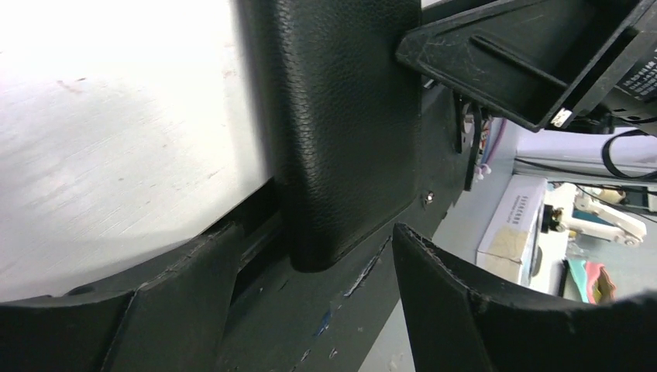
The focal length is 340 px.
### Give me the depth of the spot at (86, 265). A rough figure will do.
Around 9 centimetres.

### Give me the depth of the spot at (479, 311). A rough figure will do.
Around 6 centimetres.

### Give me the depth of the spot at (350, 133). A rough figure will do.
Around 15 centimetres.

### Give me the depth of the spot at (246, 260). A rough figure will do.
Around 14 centimetres.

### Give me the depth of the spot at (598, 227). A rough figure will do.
Around 114 centimetres.

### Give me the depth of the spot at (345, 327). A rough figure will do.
Around 22 centimetres.

